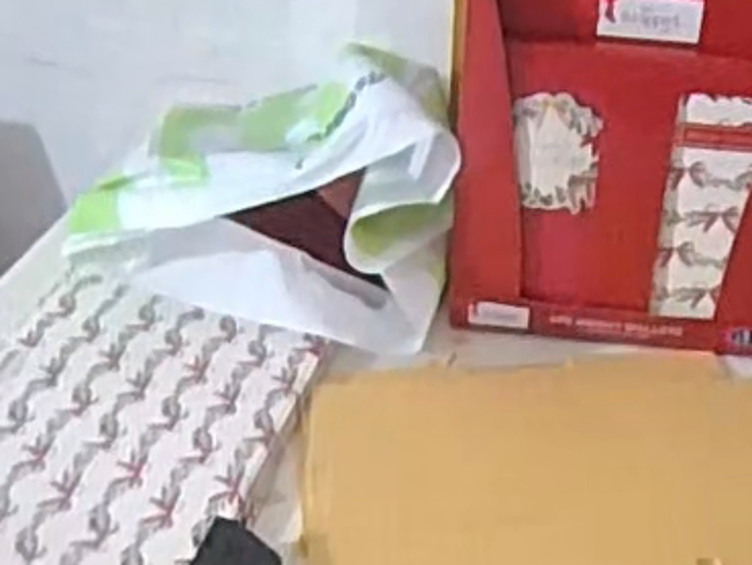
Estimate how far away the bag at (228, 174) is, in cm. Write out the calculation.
Opposite edges: (68, 212), (452, 210)
Actual size: about 25.3 cm
Size in pixels = sqrt((452 - 68)^2 + (212 - 210)^2) = 384 px
Focal length: about 1170 px
Depth = focal length * actual size / size in pixels = 1170 * 25.3 / 384 = 77.1 cm
